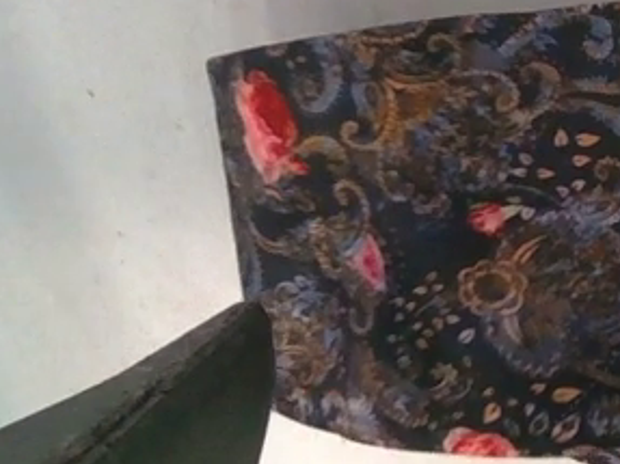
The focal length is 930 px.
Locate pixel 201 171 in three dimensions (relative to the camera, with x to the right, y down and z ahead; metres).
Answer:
(-0.025, -0.015, 0.241)

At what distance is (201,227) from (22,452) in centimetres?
15.0

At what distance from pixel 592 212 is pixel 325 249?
0.152 ft

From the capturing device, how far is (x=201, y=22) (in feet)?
0.742

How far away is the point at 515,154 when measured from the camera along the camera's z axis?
0.134 metres

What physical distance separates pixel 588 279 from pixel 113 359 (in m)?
0.179

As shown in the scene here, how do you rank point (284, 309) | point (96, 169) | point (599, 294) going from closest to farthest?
1. point (599, 294)
2. point (284, 309)
3. point (96, 169)

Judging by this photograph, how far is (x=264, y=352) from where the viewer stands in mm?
152

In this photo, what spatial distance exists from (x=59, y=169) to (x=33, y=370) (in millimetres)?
69

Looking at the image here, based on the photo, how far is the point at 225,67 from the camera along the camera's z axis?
0.548ft

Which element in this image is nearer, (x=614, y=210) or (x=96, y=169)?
(x=614, y=210)

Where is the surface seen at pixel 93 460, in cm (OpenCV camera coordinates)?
(-2.0, 2.2, 9.6)

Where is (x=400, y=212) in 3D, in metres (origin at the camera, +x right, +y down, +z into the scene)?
(0.014, -0.003, 0.144)

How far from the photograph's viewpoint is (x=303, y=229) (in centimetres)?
16.0

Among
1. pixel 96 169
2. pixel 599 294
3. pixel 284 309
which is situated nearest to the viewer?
pixel 599 294

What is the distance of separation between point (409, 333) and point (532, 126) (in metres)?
0.038

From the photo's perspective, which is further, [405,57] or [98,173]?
[98,173]

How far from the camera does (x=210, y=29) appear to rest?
0.740 ft

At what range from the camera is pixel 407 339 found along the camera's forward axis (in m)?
0.146

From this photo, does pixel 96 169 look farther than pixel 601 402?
Yes

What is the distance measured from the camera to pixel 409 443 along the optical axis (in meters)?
0.149

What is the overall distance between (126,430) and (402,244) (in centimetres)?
5.5

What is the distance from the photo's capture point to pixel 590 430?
132mm
